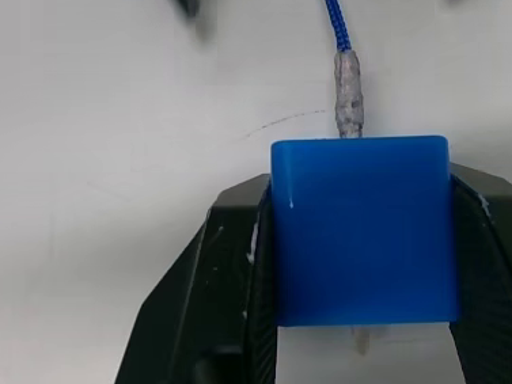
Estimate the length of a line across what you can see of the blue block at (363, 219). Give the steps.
Real size: about 2.8 cm
Edges: (360, 138), (368, 323)
Apparent size = sqrt((368 - 360)^2 + (323 - 138)^2) = 185 px
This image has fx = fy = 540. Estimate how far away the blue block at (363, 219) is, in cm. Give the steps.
Distance = focal length * real size / apparent size = 540 * 2.8 / 185 = 8.2 cm
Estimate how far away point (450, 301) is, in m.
0.081
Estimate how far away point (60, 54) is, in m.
0.113
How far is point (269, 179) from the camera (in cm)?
9.1
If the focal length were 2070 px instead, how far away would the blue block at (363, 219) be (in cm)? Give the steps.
Distance = focal length * real size / apparent size = 2070 * 2.8 / 185 = 31.3 cm
